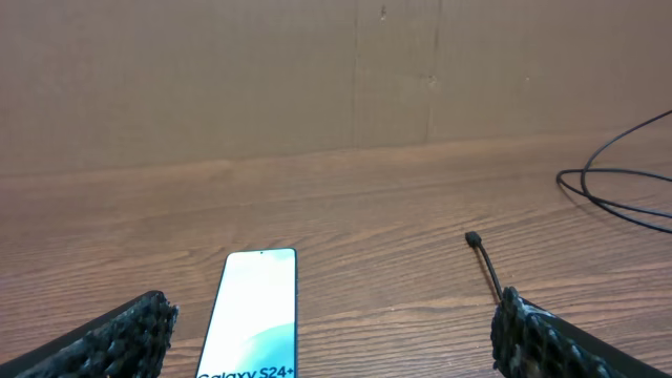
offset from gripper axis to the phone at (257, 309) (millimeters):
70 to the left, 156 down
